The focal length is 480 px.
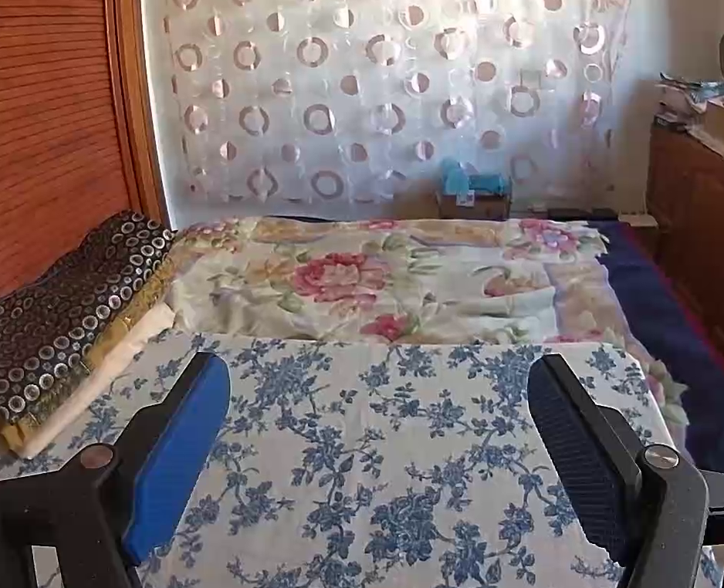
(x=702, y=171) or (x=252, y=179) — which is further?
(x=252, y=179)

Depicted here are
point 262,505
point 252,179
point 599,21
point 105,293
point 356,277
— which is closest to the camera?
point 262,505

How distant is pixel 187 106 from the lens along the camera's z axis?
83.66 inches

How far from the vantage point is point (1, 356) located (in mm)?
359

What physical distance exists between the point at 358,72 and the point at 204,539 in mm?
2042

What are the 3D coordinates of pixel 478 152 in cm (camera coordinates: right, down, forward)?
(53.1, -64.1, 208.8)

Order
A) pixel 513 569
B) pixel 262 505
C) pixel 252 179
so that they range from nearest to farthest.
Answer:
pixel 513 569 → pixel 262 505 → pixel 252 179

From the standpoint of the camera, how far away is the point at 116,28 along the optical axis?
1117 millimetres

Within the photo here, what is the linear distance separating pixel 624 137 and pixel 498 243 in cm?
115.9

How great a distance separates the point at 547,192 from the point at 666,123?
677 mm

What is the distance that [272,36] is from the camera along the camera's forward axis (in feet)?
6.340

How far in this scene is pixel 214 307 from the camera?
1.144 meters

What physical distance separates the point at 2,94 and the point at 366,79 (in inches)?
61.88

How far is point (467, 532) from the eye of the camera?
29.4 centimetres

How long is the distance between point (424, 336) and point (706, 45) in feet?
6.888

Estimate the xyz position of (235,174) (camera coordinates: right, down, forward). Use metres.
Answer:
(-0.631, -0.575, 2.265)

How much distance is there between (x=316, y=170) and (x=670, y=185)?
1655mm

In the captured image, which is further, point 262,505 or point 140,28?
point 140,28

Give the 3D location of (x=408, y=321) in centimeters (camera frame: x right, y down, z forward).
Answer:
(10.1, 6.0, 104.8)

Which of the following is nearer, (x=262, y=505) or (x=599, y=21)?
(x=262, y=505)

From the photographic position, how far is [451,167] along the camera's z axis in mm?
2134

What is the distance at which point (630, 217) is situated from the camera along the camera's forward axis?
2047 millimetres

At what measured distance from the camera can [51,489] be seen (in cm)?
7.1
